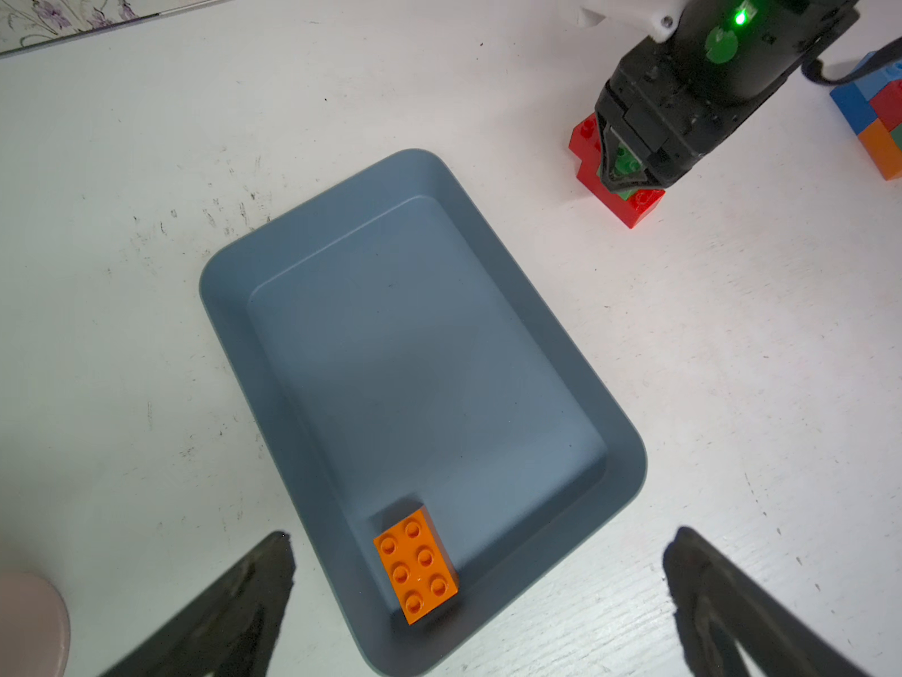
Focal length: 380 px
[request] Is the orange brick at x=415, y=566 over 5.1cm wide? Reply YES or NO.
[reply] NO.
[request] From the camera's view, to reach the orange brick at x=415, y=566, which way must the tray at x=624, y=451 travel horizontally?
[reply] left
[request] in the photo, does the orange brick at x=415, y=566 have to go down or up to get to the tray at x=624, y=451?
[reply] up
